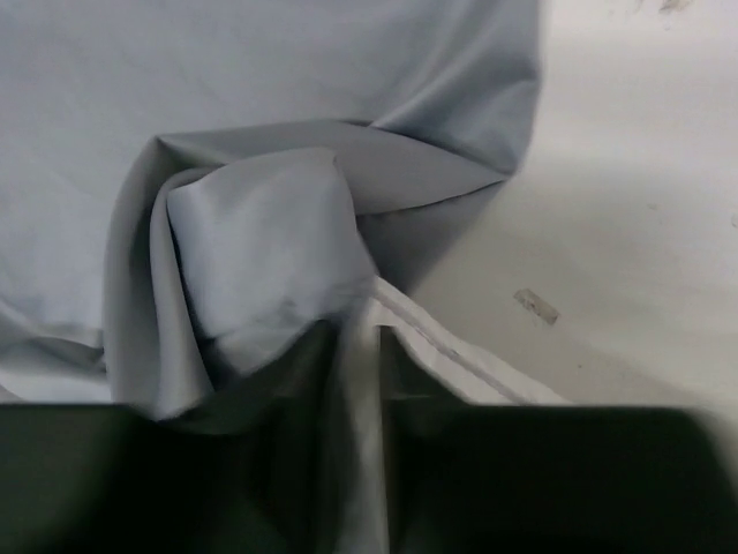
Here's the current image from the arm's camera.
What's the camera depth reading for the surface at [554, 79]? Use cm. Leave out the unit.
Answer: 23.4
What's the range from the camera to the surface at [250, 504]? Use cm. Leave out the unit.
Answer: 6.6
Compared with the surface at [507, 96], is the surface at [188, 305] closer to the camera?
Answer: Yes
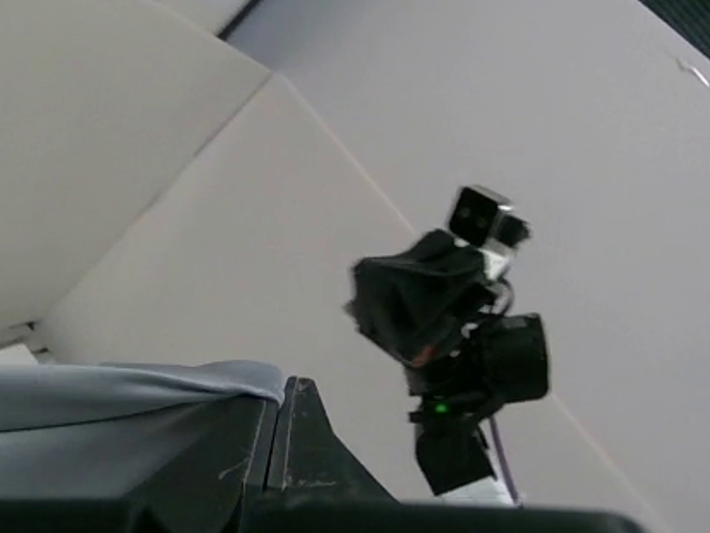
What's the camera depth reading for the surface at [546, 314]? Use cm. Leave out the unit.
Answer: 88.0
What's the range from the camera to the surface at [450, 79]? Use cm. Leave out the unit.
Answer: 88.0
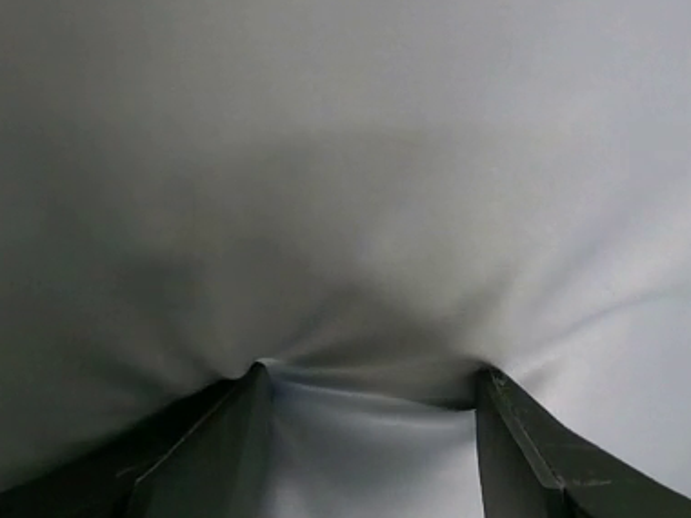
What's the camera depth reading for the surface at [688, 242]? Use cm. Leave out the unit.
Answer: 19.9
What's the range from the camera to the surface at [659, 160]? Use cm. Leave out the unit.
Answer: 17.8
